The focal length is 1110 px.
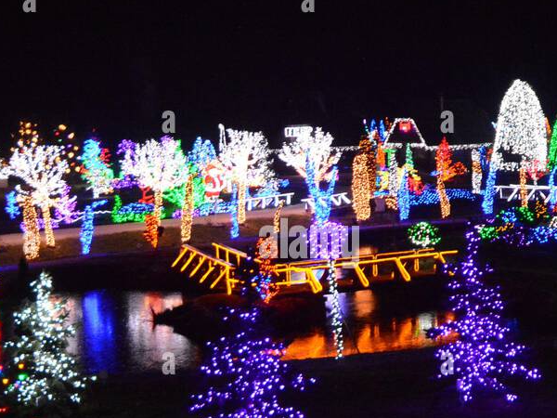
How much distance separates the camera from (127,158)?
3878 centimetres

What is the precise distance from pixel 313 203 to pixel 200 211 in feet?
14.2

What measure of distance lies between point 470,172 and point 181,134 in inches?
700

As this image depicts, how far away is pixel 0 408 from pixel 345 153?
5893 centimetres

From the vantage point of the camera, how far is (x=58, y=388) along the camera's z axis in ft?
39.9

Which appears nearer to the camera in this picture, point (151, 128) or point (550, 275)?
point (550, 275)

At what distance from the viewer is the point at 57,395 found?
11779 mm

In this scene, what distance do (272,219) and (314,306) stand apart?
622 inches

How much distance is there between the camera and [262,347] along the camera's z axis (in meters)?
11.2

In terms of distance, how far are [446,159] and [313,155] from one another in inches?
270

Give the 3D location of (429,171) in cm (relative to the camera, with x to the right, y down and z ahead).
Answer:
(838, -208, 6181)

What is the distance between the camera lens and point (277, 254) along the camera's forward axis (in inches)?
1064

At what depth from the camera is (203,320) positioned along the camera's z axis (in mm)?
22556

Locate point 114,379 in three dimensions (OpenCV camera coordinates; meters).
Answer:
(-2.14, 2.23, 14.47)

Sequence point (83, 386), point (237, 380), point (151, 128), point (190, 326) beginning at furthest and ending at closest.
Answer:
point (151, 128)
point (190, 326)
point (83, 386)
point (237, 380)

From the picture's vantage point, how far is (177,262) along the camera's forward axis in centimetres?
3023

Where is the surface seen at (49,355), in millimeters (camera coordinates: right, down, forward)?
(-2709, 1732, 13147)

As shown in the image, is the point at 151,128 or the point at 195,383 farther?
the point at 151,128

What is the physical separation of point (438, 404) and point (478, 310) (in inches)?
58.7

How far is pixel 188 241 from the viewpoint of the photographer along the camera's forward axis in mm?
34355

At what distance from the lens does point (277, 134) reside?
6625 cm

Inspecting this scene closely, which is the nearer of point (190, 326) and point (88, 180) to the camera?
point (190, 326)

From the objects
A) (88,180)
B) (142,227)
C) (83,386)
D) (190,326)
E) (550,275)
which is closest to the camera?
(83,386)
